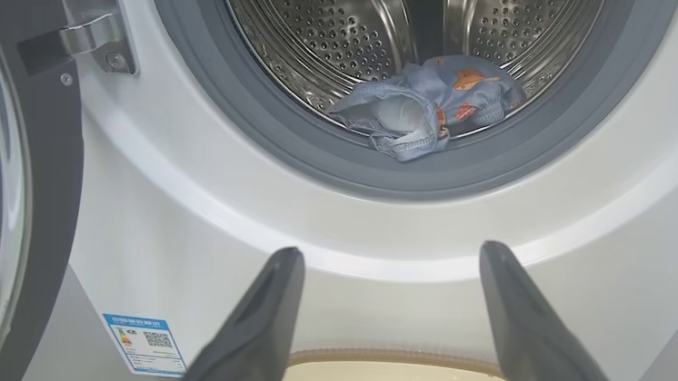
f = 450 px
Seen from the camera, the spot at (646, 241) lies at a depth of 32 cm.
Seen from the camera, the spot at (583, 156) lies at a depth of 31 cm.
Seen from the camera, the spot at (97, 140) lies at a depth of 34 cm.
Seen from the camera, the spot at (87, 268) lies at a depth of 42 cm.
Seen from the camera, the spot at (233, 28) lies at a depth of 35 cm.
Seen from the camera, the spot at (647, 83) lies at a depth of 27 cm.
